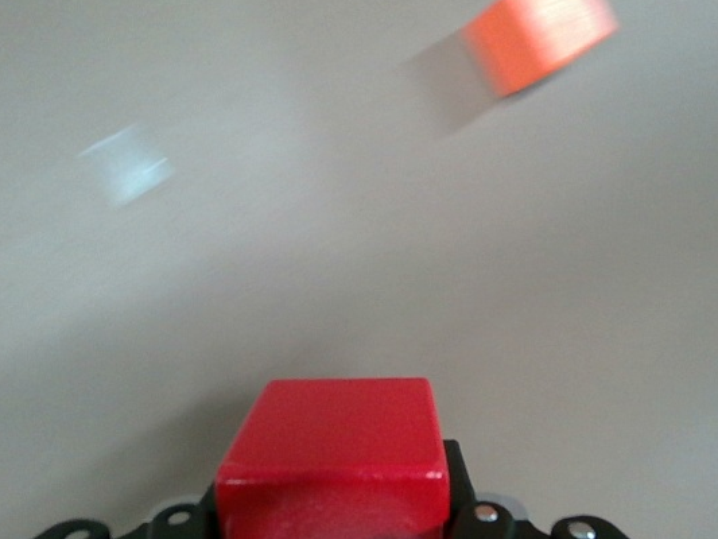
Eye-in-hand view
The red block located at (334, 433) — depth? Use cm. About 12.2 cm.
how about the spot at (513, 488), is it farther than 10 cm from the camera Yes.
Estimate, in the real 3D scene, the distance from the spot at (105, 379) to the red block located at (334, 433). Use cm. About 16.6 cm.
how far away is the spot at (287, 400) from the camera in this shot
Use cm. About 14.0 cm.
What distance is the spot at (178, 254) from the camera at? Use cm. About 25.6 cm.
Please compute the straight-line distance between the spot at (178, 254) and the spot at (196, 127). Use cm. About 6.3 cm.
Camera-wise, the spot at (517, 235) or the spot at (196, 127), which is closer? The spot at (196, 127).
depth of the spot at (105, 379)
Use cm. About 24.5 cm.
